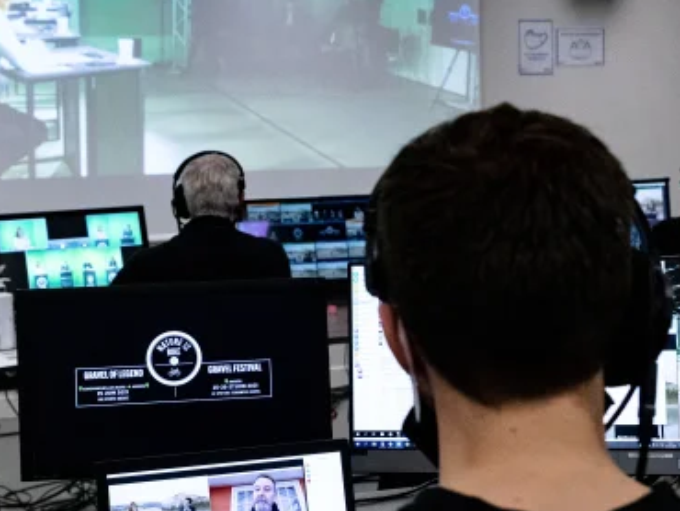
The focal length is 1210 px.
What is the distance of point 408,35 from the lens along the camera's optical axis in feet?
19.7

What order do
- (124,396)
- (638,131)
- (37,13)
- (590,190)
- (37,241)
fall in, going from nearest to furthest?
1. (590,190)
2. (124,396)
3. (37,241)
4. (37,13)
5. (638,131)

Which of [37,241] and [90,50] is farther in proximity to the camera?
[90,50]

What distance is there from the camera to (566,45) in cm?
617

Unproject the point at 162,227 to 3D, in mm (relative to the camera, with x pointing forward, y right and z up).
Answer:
(5659, -828, 133)

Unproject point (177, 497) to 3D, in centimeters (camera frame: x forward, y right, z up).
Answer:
(168, -22, -33)

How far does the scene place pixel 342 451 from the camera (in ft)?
5.74

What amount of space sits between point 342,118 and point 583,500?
5213 millimetres

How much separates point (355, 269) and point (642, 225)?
1.12 m

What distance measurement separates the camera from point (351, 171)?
19.7 ft

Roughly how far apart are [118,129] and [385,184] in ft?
16.0

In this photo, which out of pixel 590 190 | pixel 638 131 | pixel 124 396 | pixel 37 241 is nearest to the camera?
pixel 590 190

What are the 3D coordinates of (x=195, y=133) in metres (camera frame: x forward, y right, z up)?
(5.72, -0.68, 0.58)

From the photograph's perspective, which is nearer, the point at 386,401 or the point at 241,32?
the point at 386,401

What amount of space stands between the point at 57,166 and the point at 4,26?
665 mm

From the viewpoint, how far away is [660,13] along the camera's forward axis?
6324 millimetres

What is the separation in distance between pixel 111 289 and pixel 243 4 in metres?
3.96

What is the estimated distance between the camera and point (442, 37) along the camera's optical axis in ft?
19.8

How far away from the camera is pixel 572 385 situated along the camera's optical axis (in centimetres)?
85

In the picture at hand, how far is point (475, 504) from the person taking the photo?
2.65 ft

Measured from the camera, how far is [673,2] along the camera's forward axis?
633cm

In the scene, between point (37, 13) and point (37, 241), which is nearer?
point (37, 241)

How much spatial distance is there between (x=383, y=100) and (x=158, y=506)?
451 centimetres
